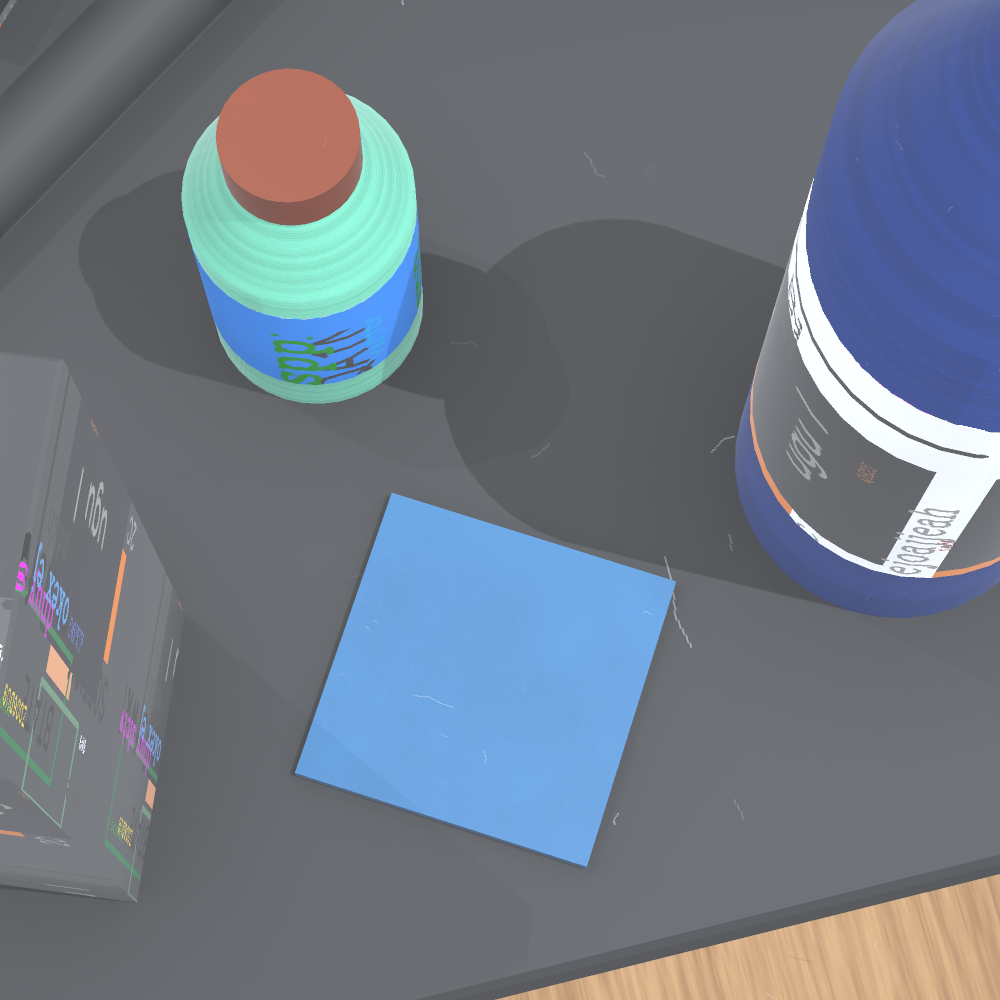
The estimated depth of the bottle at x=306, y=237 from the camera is 569 millimeters.
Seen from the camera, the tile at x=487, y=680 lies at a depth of 628 millimeters.
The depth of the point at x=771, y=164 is 667 millimeters.
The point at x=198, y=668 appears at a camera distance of 632 millimeters.
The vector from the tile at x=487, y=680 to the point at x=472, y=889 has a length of 49 millimeters.
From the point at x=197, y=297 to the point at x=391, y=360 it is 53 millimeters.
